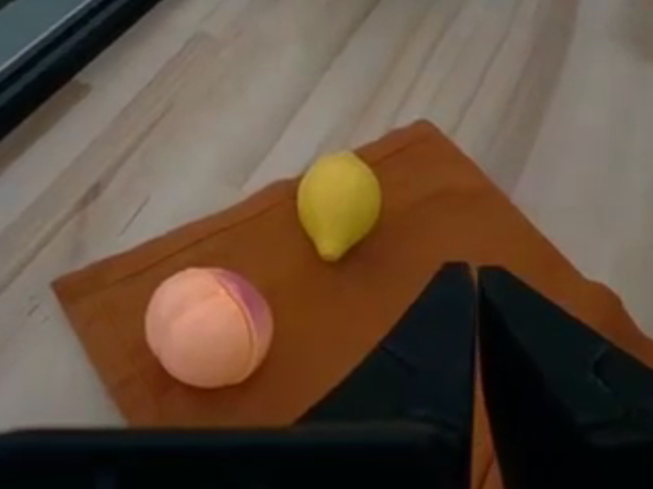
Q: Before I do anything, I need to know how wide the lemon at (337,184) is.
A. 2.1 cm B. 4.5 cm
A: B
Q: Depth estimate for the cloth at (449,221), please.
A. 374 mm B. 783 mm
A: A
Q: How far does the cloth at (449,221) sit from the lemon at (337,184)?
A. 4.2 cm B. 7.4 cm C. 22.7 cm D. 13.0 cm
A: B
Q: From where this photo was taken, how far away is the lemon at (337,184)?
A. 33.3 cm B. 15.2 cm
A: A
